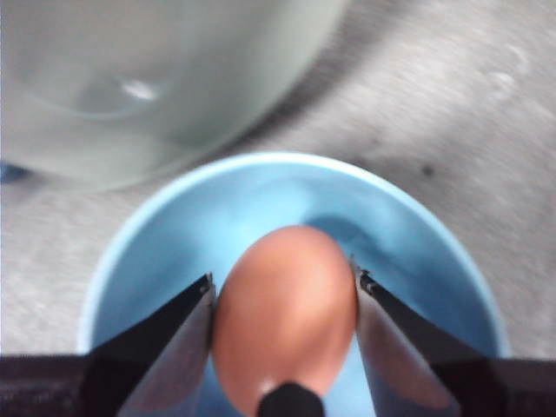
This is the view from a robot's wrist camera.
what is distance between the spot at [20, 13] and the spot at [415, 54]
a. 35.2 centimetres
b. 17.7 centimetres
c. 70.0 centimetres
b.
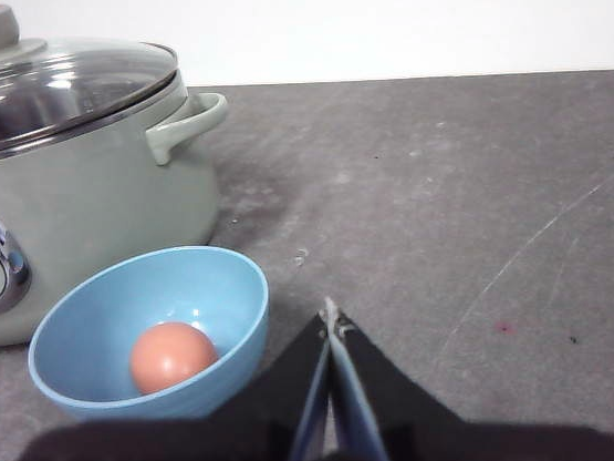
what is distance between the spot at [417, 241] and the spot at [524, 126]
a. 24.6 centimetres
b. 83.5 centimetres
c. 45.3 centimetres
a.
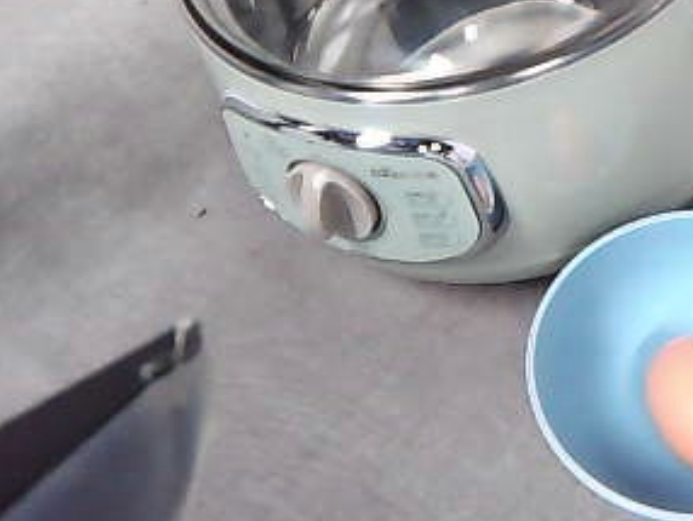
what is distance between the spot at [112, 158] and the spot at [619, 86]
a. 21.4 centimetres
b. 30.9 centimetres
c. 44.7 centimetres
b.
